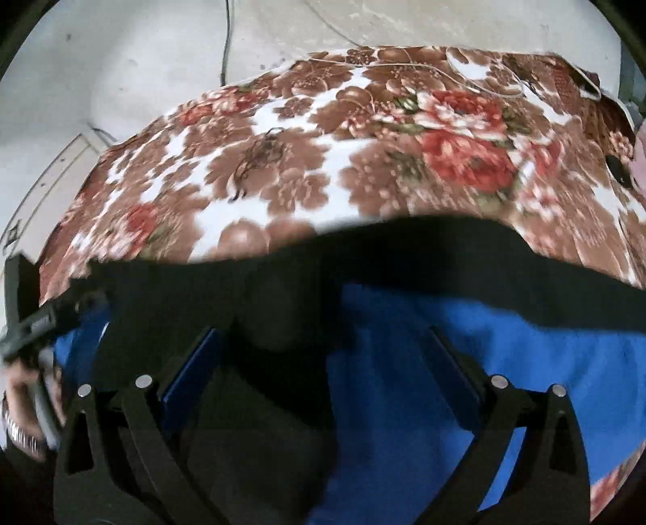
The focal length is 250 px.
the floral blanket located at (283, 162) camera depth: 13 in
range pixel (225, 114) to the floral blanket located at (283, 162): 12 in
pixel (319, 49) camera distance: 19 in
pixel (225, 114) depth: 19 in
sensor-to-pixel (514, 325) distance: 5 in
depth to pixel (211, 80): 22 in
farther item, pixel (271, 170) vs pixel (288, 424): Pixel (271, 170)
